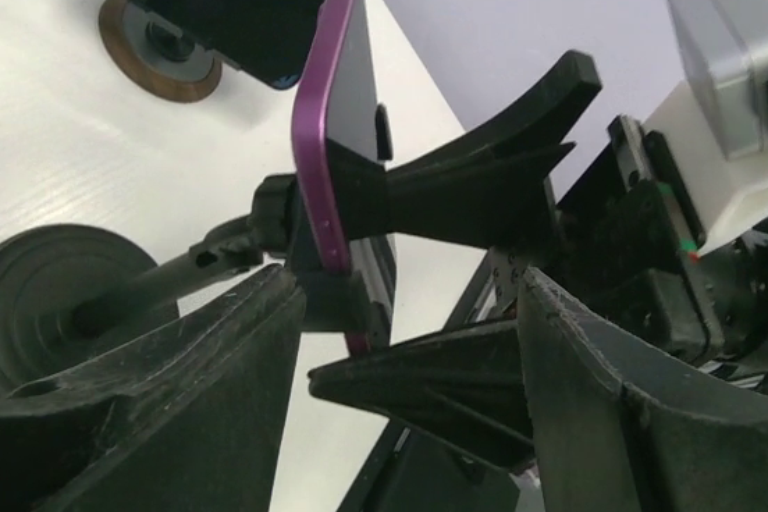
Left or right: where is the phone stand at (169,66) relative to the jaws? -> left
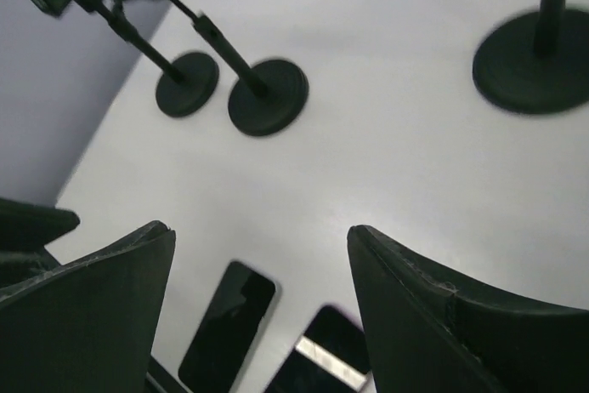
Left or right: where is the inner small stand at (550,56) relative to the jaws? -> right
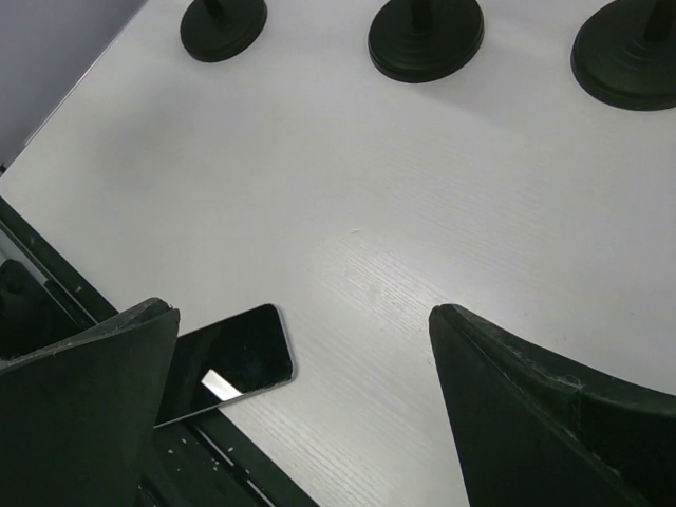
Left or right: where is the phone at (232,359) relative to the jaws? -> left
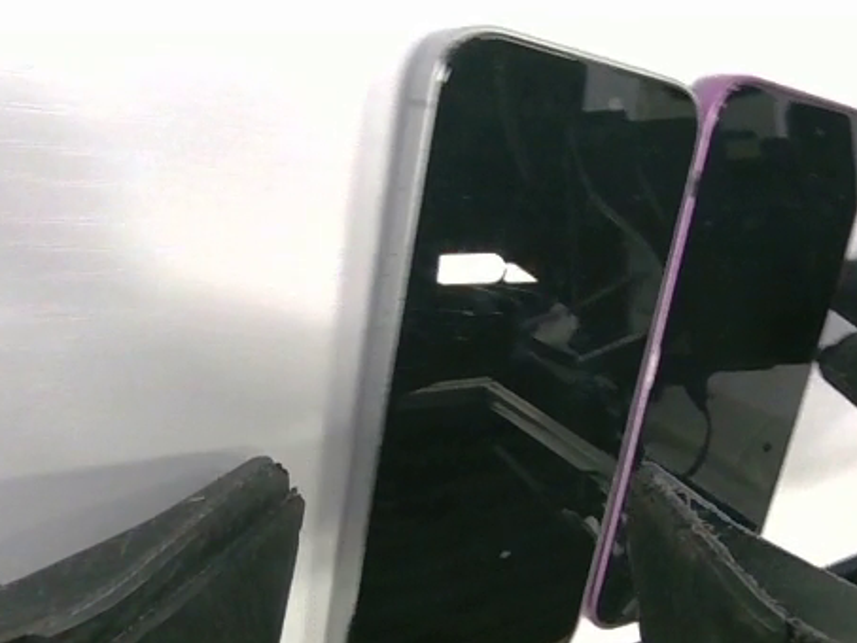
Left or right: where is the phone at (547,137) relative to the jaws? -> right
